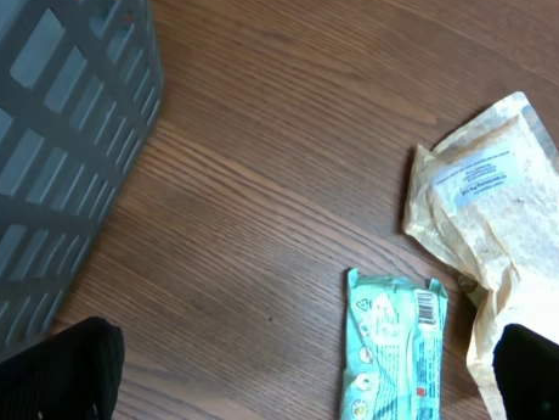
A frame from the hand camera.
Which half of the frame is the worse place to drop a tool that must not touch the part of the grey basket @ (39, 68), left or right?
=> left
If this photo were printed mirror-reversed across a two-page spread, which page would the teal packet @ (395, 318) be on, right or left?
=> left
